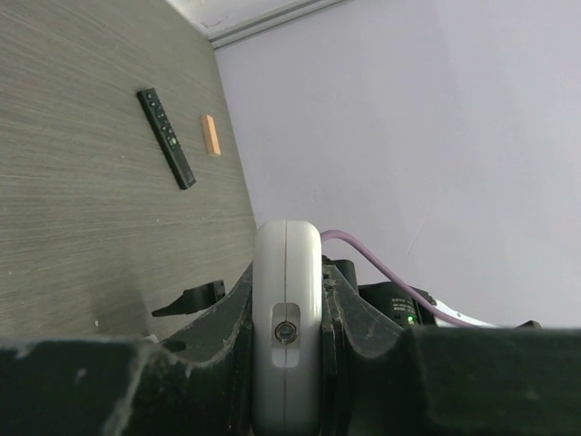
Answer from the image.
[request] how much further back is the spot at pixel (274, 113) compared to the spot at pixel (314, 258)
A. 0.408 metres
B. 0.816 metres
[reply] B
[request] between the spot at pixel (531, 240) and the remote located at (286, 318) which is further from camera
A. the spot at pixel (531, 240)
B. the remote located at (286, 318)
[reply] A
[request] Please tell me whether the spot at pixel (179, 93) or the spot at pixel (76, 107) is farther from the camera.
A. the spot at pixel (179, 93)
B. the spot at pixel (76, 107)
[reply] A
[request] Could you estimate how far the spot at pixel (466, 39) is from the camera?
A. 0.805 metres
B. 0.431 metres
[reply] A
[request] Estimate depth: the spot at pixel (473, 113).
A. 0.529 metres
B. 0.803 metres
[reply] B
